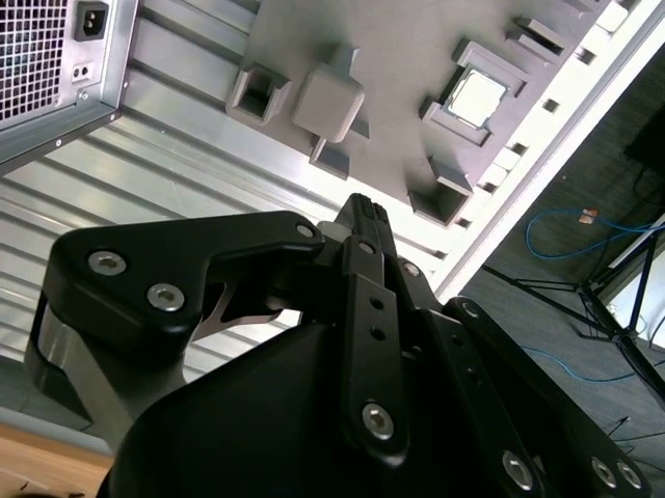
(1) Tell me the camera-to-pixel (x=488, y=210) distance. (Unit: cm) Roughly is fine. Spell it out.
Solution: Thirty-seven centimetres.
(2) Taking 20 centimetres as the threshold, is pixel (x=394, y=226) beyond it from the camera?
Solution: Yes.
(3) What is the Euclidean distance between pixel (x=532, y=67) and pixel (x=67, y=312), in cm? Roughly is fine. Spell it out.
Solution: Thirty-four centimetres.
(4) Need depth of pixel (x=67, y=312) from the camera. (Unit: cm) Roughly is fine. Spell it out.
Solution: Seven centimetres.
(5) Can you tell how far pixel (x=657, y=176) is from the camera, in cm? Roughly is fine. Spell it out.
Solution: One hundred twenty centimetres.
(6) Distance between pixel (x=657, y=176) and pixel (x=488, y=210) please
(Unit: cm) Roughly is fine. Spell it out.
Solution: One hundred eighteen centimetres.
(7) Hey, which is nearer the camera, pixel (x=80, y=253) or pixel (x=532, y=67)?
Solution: Pixel (x=80, y=253).
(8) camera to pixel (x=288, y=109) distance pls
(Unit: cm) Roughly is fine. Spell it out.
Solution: Thirty-three centimetres.
